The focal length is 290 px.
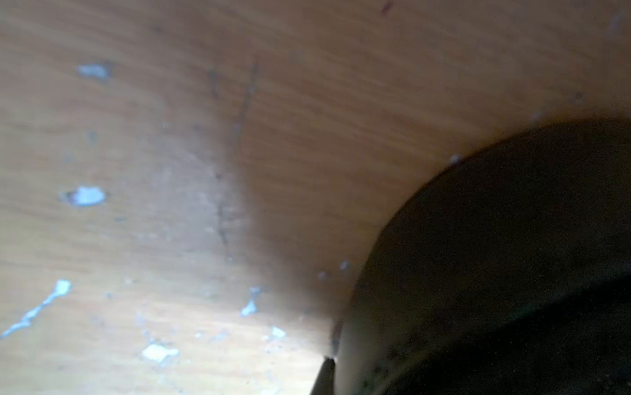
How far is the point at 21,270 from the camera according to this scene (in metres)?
0.075

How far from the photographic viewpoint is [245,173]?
0.205 ft

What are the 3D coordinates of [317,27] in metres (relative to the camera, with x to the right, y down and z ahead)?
(0.001, -0.026, 0.048)

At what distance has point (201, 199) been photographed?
2.59 inches

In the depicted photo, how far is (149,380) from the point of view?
0.105m

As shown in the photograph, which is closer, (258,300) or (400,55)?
(400,55)

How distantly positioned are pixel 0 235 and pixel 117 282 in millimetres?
23

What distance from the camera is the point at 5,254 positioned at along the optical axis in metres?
0.073

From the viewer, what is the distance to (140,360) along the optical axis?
0.320ft

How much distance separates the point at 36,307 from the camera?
3.24 inches

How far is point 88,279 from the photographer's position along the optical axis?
78 mm

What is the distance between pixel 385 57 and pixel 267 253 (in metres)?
0.049

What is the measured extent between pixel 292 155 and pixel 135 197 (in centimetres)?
3.3

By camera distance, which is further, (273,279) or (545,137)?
(273,279)

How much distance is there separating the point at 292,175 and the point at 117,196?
0.117 ft

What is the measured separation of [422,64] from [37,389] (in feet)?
0.471

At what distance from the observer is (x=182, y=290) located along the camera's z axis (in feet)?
0.265

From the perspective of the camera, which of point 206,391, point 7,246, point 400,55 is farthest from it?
point 206,391

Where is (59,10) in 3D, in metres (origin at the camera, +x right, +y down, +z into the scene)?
(-0.037, -0.025, 0.048)

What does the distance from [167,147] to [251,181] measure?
0.016m

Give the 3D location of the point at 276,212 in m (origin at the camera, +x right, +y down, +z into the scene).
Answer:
(-0.008, 0.003, 0.068)

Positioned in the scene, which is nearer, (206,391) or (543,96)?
(543,96)

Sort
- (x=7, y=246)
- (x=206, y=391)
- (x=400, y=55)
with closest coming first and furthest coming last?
(x=400, y=55)
(x=7, y=246)
(x=206, y=391)
